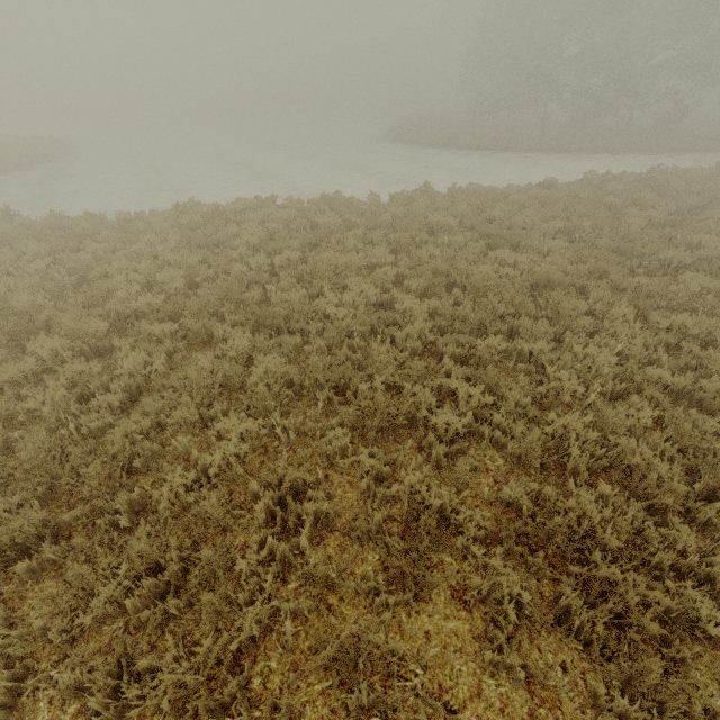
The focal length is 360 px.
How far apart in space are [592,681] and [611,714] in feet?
0.91

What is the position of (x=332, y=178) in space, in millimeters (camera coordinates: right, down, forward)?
(-1559, -10275, 20359)

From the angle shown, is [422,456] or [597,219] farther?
[597,219]

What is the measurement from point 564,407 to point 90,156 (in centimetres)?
3316

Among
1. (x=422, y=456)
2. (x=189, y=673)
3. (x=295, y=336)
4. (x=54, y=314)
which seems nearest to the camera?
(x=189, y=673)

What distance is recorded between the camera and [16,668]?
2.84 metres

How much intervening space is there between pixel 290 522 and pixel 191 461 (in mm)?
1480

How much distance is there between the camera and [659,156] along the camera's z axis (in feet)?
80.2

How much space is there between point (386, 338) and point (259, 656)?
4701mm

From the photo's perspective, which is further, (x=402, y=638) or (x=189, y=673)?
(x=402, y=638)

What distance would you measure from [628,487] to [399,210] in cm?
1034

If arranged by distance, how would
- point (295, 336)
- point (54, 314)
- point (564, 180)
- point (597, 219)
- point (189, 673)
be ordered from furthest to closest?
point (564, 180), point (597, 219), point (54, 314), point (295, 336), point (189, 673)

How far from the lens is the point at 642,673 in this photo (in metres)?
2.69

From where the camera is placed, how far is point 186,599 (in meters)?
3.25

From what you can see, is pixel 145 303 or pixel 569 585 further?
pixel 145 303

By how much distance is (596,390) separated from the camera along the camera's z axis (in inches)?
208

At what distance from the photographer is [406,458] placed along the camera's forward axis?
446 centimetres

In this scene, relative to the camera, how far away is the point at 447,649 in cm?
306

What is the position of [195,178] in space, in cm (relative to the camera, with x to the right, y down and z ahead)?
(-925, -1020, 2020)

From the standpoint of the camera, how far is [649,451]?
3.81 meters

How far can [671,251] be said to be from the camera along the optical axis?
859 cm
